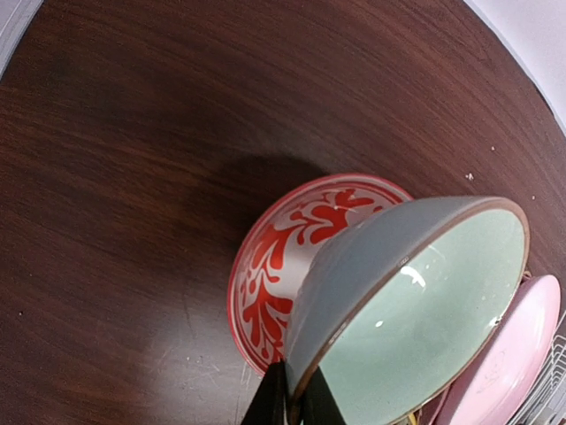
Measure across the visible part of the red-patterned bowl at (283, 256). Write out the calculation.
True size ≈ 9.2 cm
Edges: (232, 334), (363, 174)
Size in the image = sqrt((363 - 232)^2 + (334 - 174)^2) = 207 px
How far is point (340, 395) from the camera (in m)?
0.12
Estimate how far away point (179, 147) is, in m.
0.16
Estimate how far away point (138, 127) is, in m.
0.15
